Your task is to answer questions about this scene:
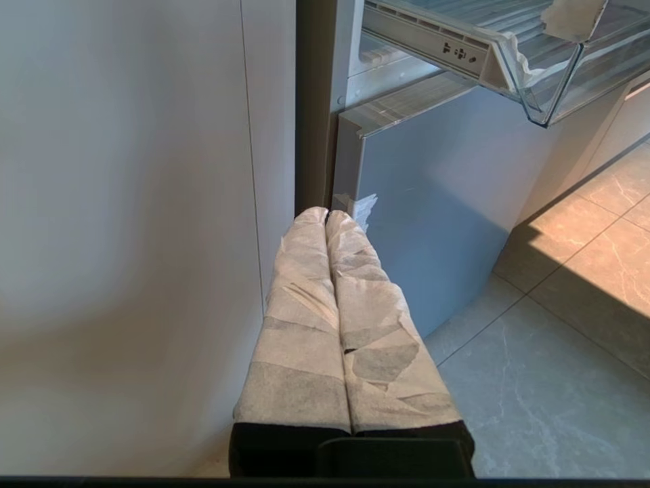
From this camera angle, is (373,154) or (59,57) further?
(373,154)

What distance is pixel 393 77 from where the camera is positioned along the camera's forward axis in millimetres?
605

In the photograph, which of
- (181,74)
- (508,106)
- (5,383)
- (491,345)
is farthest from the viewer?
(491,345)

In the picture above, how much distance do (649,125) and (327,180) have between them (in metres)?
1.798

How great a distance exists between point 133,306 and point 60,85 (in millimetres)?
295

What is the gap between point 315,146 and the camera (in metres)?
0.608

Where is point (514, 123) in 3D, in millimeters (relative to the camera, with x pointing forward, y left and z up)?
(780, -311, 202)

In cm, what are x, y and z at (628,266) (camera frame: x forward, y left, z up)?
(150.7, -94.9, -7.2)

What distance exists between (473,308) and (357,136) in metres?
0.949

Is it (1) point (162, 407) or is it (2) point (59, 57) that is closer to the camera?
(2) point (59, 57)

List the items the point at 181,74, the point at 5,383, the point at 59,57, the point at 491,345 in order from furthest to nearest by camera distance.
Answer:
the point at 491,345, the point at 5,383, the point at 181,74, the point at 59,57

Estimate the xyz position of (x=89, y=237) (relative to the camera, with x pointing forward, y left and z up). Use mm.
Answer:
(450, 250, 7)

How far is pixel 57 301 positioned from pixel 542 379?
1155 mm

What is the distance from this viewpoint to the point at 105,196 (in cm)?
43.6

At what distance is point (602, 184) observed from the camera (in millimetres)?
1784

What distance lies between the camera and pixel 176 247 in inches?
21.40

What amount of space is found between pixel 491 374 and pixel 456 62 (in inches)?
36.61

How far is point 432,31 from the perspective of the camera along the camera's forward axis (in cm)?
49.5

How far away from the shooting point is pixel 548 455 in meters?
1.069

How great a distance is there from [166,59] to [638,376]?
1.365 meters

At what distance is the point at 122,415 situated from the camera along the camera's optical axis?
67.4 centimetres

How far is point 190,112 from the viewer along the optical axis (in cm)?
44.6
